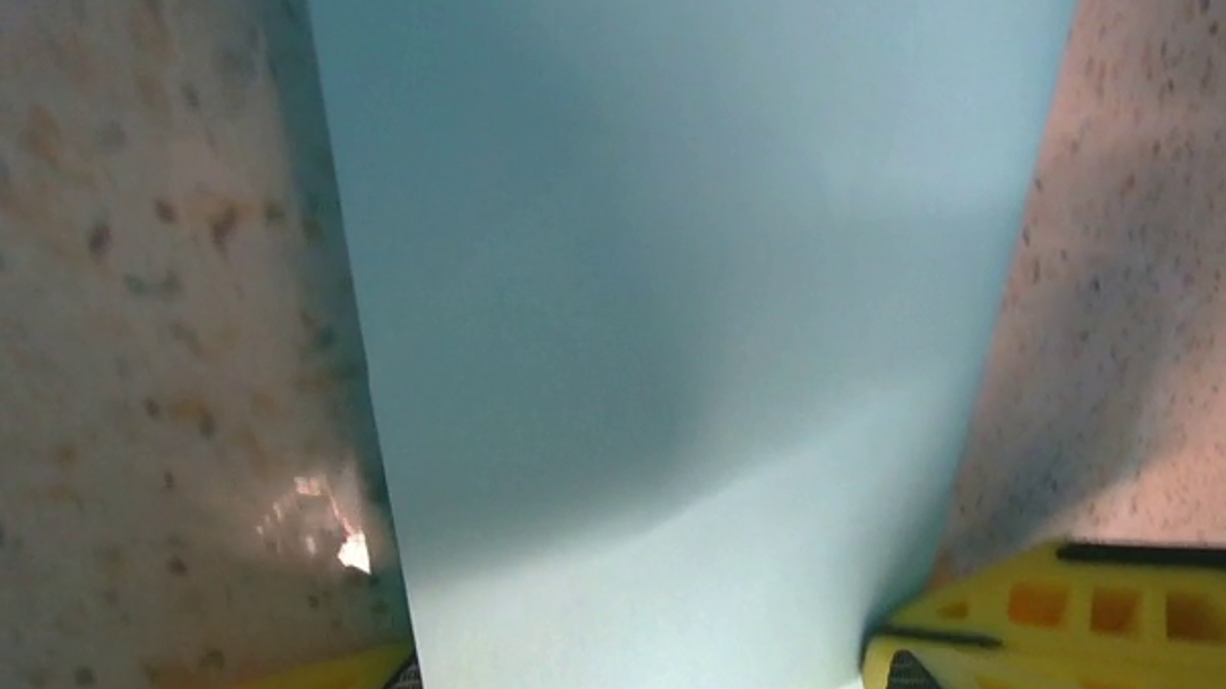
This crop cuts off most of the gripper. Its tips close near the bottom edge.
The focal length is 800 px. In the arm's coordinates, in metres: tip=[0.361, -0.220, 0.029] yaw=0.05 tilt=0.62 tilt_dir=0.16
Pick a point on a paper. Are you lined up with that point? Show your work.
Paper: pixel (692, 396)
Going straight down, the gripper lands at: (585, 605)
Gap right in the image ≈ 0.016 m
Gap up in the image ≈ 0.026 m
Image right, in the arm's axes = (cos(yaw), sin(yaw)) = (cos(0.05), sin(0.05)) = (0.999, 0.050)
Image up, in the arm's axes = (-sin(yaw), cos(yaw)) = (-0.050, 0.999)
Move = gap right * image right + gap up * image up = 0.016 * (0.999, 0.050) + 0.026 * (-0.050, 0.999) = (0.015, 0.027) m
Goal = tip + move = (0.361, -0.220) + (0.015, 0.027) = (0.376, -0.193) m
Distance to move = sqrt(0.015^2 + 0.027^2) = 0.031 m
Lined up (within 0.02 m)? 0.031 >= 0.02, so no
